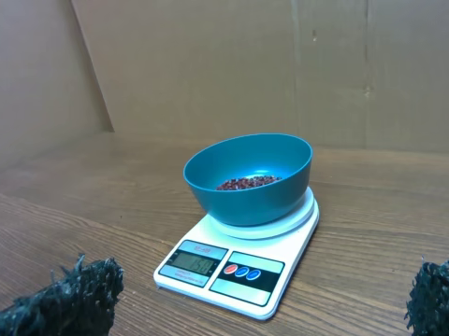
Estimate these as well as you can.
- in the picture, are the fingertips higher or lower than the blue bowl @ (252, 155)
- In the picture, the fingertips appear lower than the blue bowl @ (252, 155).
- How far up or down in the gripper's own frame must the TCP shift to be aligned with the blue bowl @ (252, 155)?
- It's 4.3 in down in the gripper's frame.
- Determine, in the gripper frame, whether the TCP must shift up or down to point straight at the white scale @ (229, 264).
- It's down.
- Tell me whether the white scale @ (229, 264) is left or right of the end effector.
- It's left for the white scale @ (229, 264).
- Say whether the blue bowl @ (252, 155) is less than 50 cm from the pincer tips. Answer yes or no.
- Yes.
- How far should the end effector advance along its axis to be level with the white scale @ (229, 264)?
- Roughly 7.6 in ahead of the tips.
